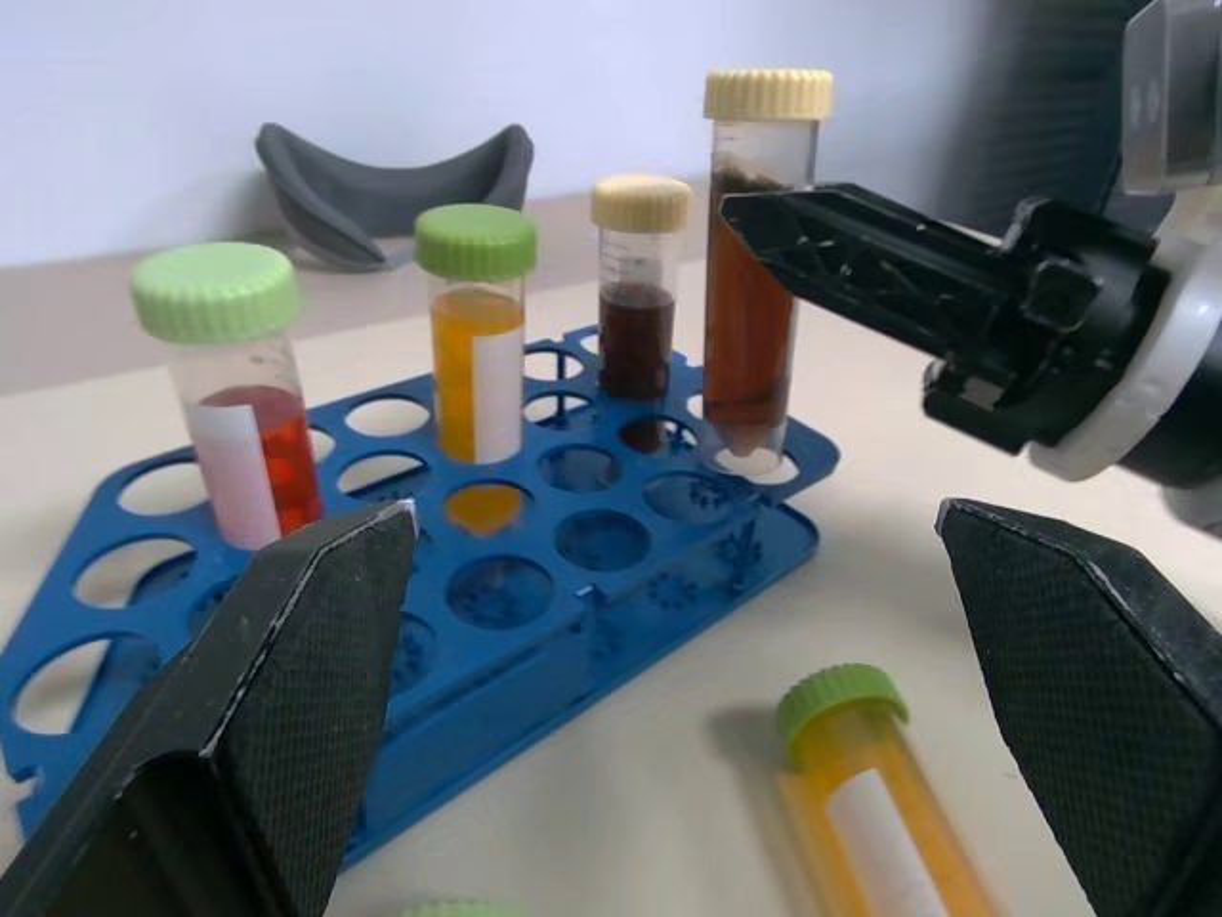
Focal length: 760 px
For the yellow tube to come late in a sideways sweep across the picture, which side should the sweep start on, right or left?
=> Left
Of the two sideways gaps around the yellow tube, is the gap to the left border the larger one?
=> Yes
